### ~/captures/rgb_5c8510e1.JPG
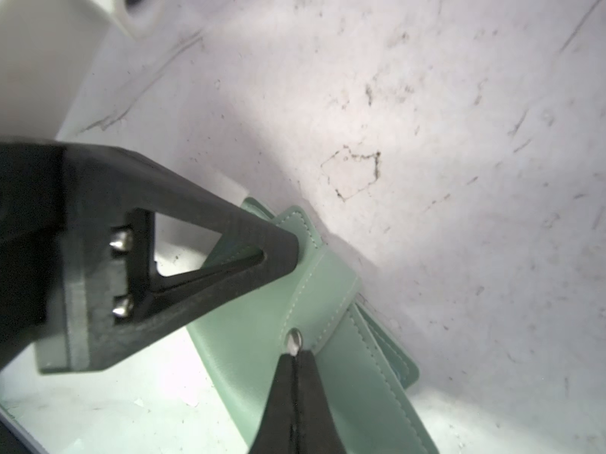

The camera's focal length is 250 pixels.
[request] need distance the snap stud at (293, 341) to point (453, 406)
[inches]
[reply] 2.6 in
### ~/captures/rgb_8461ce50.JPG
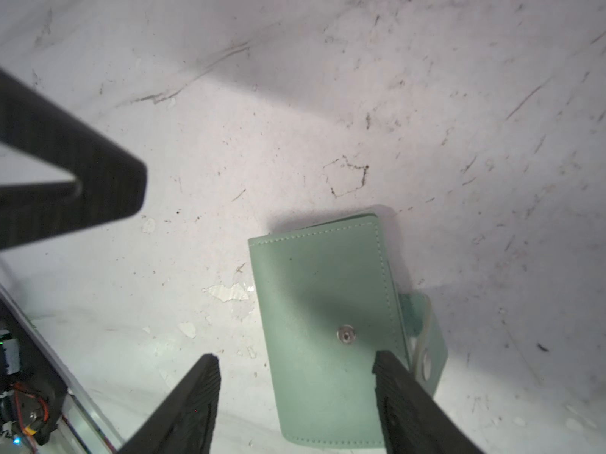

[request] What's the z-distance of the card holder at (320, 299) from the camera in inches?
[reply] 5.0 in
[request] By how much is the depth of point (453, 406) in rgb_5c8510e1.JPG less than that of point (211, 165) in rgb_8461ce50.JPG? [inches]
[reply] 2.9 in
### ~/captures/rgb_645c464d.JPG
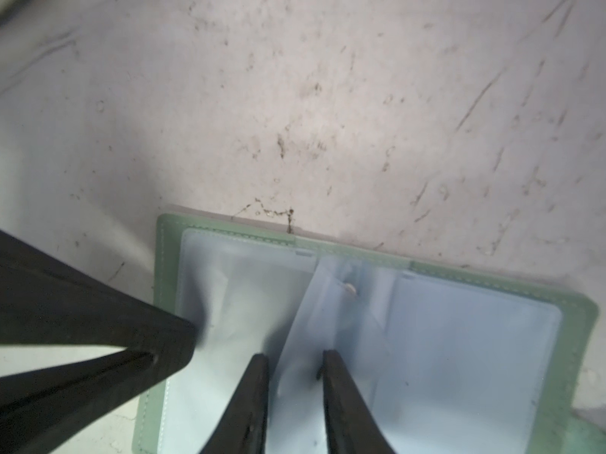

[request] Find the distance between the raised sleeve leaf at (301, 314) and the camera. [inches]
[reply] 4.0 in
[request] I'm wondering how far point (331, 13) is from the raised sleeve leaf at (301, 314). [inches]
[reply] 4.0 in
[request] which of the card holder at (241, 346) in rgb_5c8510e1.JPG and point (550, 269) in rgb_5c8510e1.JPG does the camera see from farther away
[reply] the card holder at (241, 346) in rgb_5c8510e1.JPG
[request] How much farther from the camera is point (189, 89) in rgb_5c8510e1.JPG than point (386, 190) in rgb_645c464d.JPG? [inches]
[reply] 1.7 in
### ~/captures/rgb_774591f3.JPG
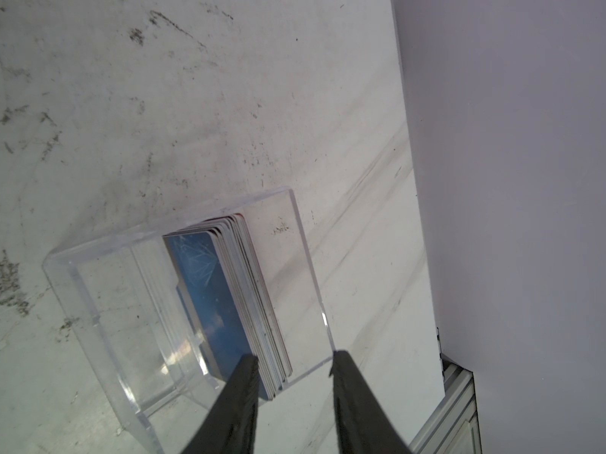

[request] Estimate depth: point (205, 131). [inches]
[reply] 6.7 in
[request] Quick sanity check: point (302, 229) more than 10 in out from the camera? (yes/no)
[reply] no
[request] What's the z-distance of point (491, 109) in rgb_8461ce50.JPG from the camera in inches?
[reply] 4.7 in
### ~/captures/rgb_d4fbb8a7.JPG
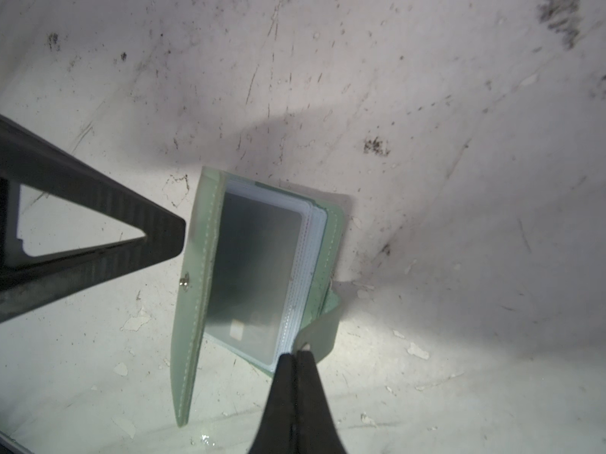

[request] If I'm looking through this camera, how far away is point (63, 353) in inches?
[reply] 9.6 in
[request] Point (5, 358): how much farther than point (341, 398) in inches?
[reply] 5.5 in
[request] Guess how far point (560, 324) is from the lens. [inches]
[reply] 4.4 in
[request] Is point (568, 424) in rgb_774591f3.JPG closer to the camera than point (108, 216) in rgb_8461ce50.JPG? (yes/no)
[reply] no
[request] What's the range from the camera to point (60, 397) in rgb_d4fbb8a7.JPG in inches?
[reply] 9.8 in
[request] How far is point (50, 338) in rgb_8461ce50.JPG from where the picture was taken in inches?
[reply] 10.4 in
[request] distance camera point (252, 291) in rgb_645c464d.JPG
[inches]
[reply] 4.1 in
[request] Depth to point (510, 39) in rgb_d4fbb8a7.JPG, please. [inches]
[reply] 4.3 in
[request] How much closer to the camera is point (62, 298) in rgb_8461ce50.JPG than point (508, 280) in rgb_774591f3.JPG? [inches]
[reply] 3.5 in
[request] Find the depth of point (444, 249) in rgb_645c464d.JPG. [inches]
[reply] 3.7 in
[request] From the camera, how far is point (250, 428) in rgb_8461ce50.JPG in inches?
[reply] 6.7 in
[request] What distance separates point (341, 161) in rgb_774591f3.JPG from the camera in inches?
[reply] 9.6 in
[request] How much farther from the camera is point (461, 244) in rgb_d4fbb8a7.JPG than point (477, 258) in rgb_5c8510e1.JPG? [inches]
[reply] 0.9 in
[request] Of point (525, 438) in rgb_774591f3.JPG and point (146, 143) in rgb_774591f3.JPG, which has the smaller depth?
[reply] point (146, 143) in rgb_774591f3.JPG
